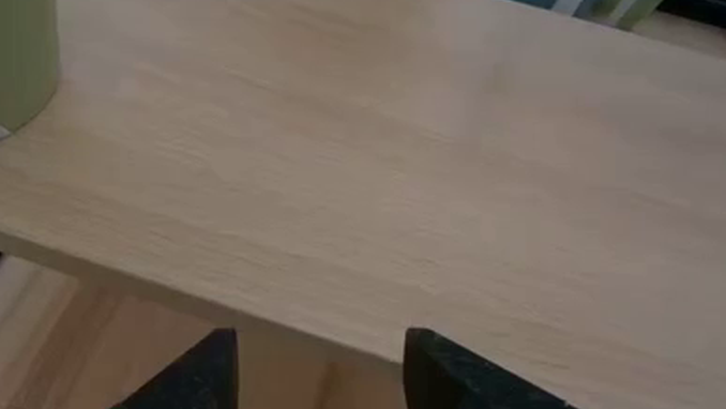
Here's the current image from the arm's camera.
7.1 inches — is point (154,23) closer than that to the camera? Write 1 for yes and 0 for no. 0
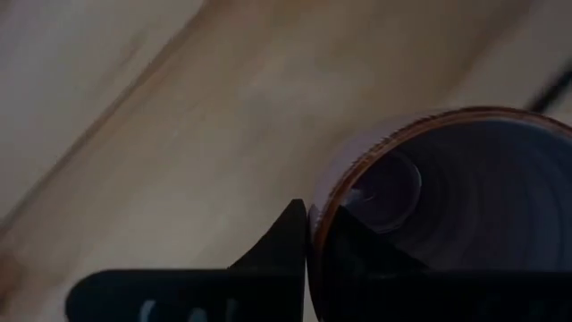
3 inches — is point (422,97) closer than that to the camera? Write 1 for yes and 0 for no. 0
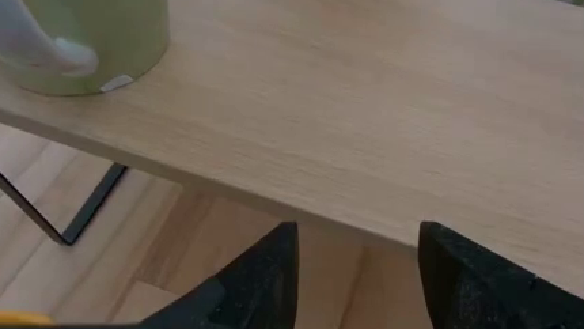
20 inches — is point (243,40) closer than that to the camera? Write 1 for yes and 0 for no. 1
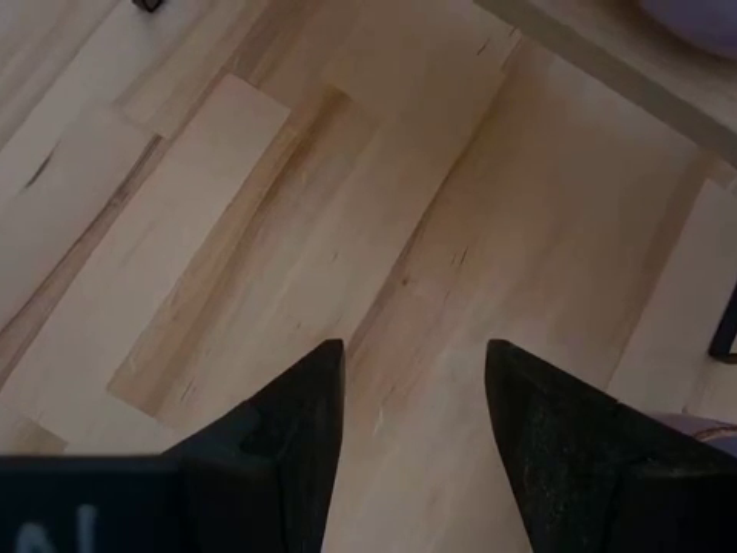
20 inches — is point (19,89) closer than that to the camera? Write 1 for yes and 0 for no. 1
